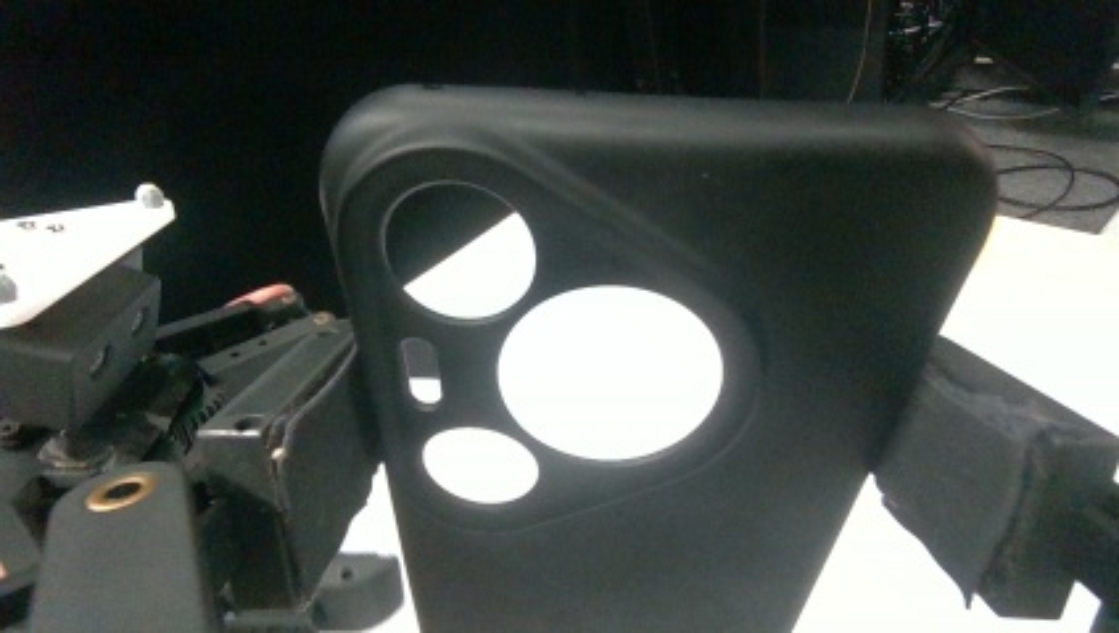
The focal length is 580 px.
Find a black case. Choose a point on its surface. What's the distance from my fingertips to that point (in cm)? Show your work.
Where the fingertips would meet: pixel (603, 349), depth ≈ 11.2 cm
Black case: pixel (790, 214), depth ≈ 6.3 cm
Forward = object depth − fingertip depth = 6.3 − 11.2 = -4.9 cm
Right of the fingertips ≈ 1.7 cm
Down from the fingertips ≈ -1.8 cm
Straight-line distance = √(forward² + right² + down²) = √((-4.9)² + 1.7² + (-1.8)²) = 5.5 cm
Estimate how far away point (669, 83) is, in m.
1.496
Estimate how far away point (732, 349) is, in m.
0.071
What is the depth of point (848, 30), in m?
1.269
